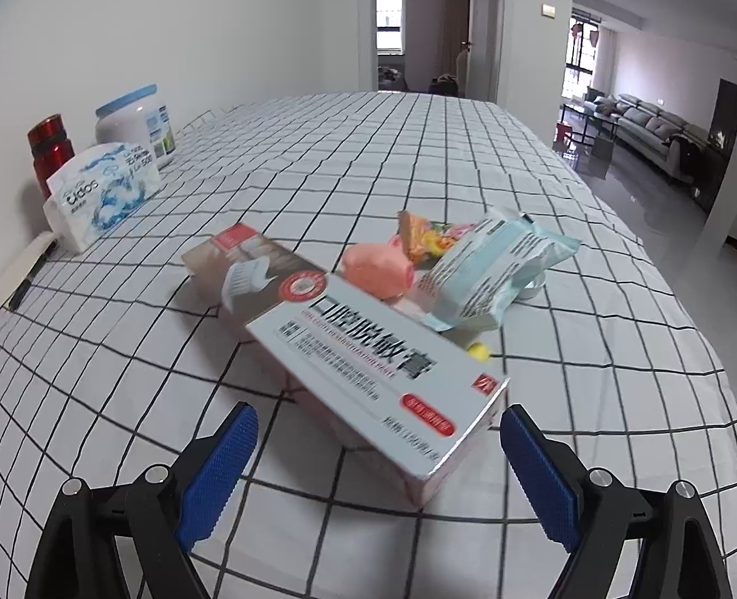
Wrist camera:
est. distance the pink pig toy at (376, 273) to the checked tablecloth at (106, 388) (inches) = 7.7
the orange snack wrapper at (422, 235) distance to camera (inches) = 9.6
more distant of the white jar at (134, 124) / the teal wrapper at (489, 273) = white jar
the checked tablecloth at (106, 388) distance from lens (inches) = 6.5
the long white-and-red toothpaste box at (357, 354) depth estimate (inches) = 5.1
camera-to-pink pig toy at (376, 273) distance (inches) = 8.0
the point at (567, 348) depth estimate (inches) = 7.2
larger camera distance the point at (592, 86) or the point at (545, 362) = point at (592, 86)
